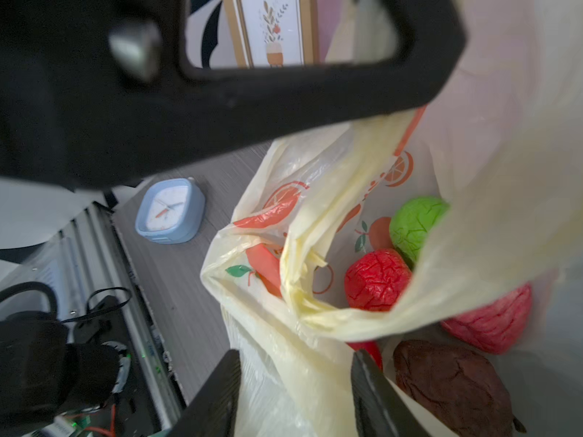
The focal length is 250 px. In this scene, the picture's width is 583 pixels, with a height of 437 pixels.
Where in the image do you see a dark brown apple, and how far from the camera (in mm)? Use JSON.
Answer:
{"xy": [452, 381], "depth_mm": 157}

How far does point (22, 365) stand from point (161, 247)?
0.20 meters

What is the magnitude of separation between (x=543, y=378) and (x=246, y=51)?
1.624 feet

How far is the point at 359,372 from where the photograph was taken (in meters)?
0.08

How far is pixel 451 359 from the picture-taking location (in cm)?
16.6

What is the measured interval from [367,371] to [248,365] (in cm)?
13.7

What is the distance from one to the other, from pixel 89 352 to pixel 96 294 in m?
0.13

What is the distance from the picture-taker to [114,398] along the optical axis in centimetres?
30.4

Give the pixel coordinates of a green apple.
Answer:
(415,223)

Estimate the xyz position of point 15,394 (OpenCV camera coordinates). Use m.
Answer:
(-0.223, 0.133, 0.208)

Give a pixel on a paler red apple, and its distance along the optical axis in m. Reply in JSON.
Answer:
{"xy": [493, 325], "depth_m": 0.175}

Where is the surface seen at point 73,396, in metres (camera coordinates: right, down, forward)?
(-0.222, 0.170, 0.261)

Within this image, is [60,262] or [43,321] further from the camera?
[60,262]

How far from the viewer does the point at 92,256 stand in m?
0.43

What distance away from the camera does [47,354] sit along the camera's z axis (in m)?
0.23

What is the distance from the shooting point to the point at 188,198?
0.36 meters

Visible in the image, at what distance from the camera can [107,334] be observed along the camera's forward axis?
349mm

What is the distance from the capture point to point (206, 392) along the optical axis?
72 mm

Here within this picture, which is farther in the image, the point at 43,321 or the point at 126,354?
the point at 126,354

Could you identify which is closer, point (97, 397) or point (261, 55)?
point (97, 397)
